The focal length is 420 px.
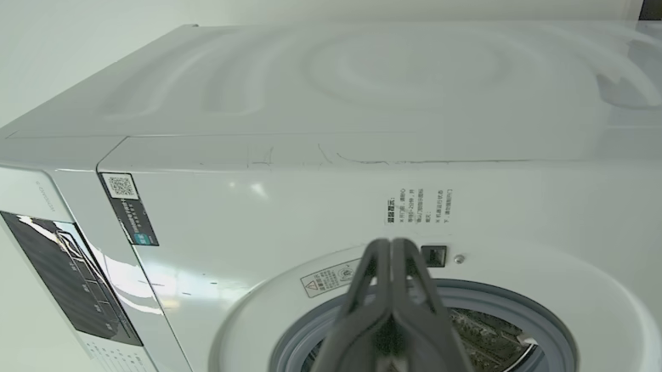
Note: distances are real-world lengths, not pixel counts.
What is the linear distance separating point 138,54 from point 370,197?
41.3cm

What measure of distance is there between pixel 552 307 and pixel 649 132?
6.93 inches

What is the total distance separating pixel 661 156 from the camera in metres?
0.27

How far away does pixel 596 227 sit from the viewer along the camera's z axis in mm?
291

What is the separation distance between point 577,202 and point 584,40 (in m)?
0.40

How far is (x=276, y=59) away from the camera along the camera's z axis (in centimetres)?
53.1

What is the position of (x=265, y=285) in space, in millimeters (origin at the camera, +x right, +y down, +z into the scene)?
(-57, 86, 368)

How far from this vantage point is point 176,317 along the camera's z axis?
39.0cm

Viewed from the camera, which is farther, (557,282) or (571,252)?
(557,282)

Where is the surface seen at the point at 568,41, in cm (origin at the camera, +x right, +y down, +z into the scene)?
(32.9, -20.3, 56.4)

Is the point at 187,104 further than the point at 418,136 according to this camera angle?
Yes

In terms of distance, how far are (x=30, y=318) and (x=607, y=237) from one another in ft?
5.00

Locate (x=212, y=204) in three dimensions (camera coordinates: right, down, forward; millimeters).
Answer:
(-85, 14, 318)

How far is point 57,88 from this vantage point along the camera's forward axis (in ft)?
3.00

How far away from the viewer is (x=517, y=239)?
30.4 cm

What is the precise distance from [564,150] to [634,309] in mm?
196

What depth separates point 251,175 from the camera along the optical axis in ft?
0.99

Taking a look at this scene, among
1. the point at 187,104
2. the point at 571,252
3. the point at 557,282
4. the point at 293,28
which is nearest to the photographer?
the point at 571,252

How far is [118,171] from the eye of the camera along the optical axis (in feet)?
1.03

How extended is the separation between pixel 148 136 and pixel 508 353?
526 mm

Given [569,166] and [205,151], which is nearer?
[569,166]

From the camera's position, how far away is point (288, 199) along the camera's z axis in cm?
30.8

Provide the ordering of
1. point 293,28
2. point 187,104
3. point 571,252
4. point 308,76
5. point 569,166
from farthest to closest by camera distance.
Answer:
point 293,28 > point 308,76 > point 187,104 > point 571,252 > point 569,166
